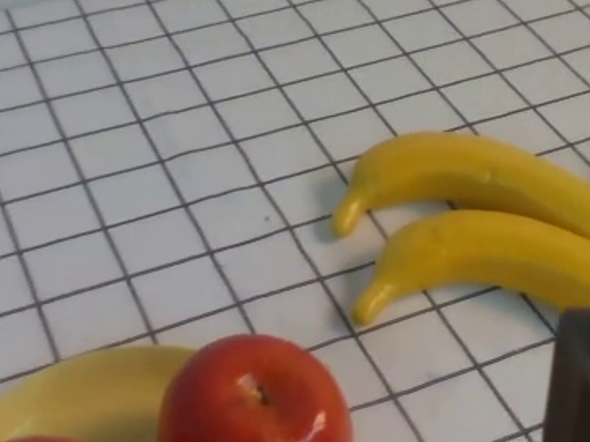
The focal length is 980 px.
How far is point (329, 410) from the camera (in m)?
0.39
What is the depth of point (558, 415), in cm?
10.9
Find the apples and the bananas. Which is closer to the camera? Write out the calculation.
Apples: pixel (252, 428), depth ≈ 37.8 cm
Bananas: pixel (517, 259), depth ≈ 50.2 cm
Depths: 37.8 < 50.2
Closer to the camera: apples
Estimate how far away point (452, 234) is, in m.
0.51
